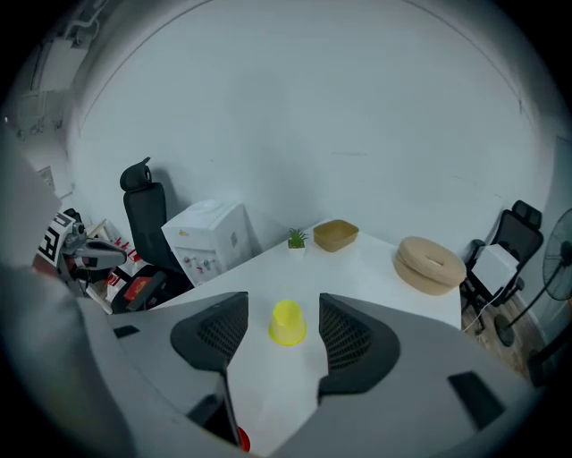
How far is the point at (345, 232) from me, looking through this camera? A rough figure will do.
51 cm
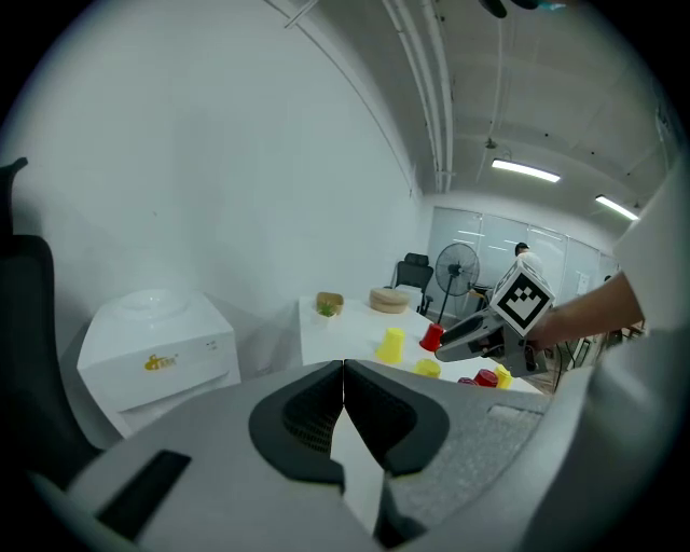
How far is the point at (363, 153) from me, looking through this camera? A rough figure will do.
104 cm
